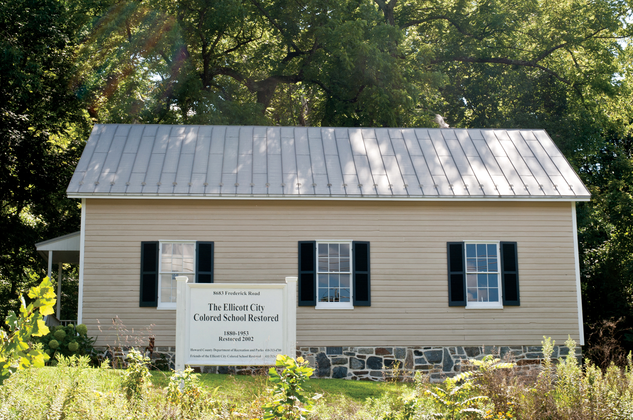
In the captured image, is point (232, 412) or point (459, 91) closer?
point (232, 412)

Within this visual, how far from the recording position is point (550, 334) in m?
11.9

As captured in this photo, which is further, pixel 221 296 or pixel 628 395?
pixel 221 296

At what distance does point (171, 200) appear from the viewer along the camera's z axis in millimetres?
11758

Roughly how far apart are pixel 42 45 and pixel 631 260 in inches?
825

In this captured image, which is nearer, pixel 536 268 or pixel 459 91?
pixel 536 268

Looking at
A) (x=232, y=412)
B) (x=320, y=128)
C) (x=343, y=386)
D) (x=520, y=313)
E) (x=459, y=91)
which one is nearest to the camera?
(x=232, y=412)

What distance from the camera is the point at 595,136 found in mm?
21594

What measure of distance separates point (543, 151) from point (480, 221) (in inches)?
118

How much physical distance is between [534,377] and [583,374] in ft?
5.64

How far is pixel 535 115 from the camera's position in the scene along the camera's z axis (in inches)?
899

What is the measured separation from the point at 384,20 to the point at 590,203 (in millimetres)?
12257

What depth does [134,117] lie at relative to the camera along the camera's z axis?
20.0m

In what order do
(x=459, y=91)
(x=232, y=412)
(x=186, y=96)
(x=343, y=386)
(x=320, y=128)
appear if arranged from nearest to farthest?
1. (x=232, y=412)
2. (x=343, y=386)
3. (x=320, y=128)
4. (x=186, y=96)
5. (x=459, y=91)

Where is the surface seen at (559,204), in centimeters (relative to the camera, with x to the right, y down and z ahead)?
(550, -13, 1225)

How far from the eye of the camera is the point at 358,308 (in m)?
11.7

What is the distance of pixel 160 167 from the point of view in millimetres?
12273

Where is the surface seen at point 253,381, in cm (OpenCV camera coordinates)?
(-109, 296, 934)

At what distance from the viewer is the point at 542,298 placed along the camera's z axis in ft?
39.2

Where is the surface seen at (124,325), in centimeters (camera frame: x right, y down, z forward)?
(-401, 241, 1133)

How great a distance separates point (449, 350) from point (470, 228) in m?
2.70

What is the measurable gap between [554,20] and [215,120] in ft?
51.2

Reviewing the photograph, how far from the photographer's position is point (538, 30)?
82.5 feet
